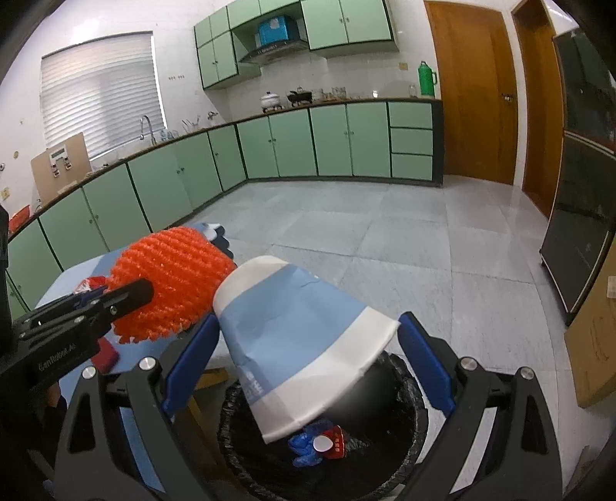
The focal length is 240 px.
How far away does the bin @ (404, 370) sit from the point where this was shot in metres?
The bin @ (404, 370) sits about 0.34 meters away.
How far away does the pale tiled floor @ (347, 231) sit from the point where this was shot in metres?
The pale tiled floor @ (347, 231) sits about 1.36 meters away.
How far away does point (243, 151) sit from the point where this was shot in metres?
Point (243, 151) sits about 2.44 meters away.
